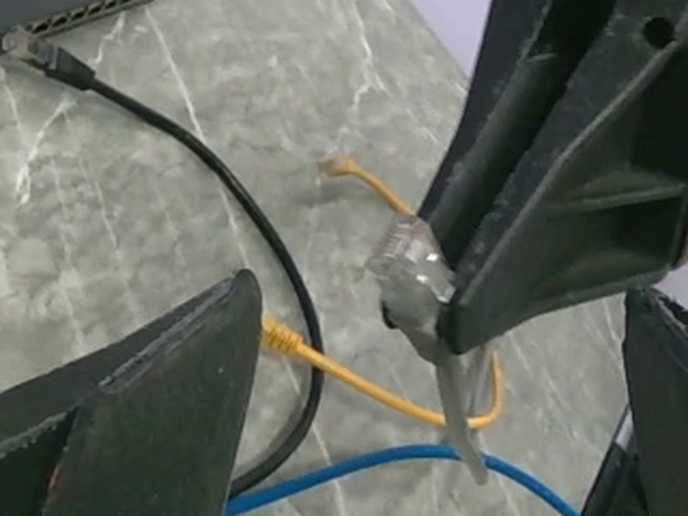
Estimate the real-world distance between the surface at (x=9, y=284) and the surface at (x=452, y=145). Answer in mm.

227 millimetres

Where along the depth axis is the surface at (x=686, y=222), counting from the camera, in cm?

20.0 centimetres

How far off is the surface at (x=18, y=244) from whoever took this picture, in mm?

357 millimetres

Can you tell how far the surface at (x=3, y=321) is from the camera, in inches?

13.2 inches

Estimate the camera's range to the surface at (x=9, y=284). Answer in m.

0.345 metres

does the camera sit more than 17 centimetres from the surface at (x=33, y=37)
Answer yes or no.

Yes

